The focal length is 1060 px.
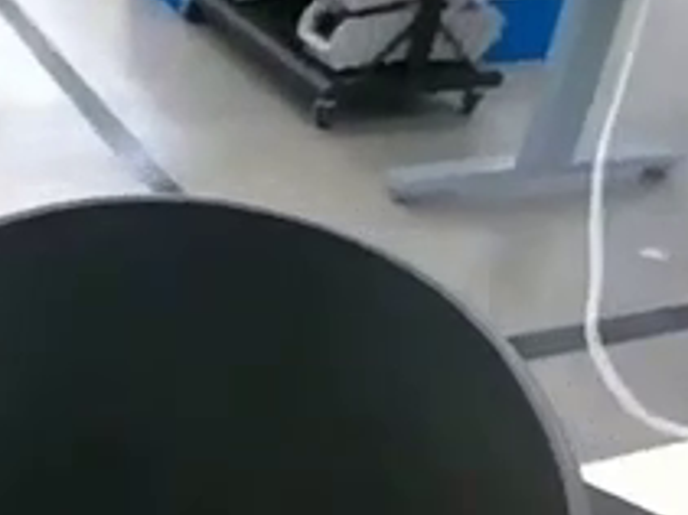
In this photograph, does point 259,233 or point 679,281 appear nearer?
point 259,233

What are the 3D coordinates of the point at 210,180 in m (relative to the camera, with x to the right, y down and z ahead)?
(-0.302, -0.171, 2.385)

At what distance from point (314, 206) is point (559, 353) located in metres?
0.62

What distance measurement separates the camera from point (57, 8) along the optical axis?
318.3 centimetres

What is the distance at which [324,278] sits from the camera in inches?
4.80

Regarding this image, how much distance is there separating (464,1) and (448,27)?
7.4 centimetres

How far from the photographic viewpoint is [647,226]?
8.102 ft

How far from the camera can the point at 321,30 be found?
2.80 meters

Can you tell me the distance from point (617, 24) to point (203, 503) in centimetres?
246.1

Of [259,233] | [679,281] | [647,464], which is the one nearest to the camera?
[259,233]

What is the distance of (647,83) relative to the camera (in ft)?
10.60

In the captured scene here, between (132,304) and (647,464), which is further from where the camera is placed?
(647,464)

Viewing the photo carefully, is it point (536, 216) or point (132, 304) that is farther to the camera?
point (536, 216)

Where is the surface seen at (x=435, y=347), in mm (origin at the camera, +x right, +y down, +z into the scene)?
(9, 10, 117)

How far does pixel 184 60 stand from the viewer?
2.97 m

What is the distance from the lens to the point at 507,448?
0.363ft

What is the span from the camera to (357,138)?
8.884 ft

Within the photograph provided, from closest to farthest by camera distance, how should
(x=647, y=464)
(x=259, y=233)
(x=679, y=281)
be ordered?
(x=259, y=233)
(x=647, y=464)
(x=679, y=281)

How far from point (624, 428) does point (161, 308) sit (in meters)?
1.82

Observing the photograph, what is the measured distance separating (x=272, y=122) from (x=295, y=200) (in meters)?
0.41

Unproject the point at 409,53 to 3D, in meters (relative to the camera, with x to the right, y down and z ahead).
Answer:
(0.142, -0.508, 2.830)

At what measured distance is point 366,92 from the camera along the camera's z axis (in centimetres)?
283.4

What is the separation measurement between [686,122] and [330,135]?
92.5 cm
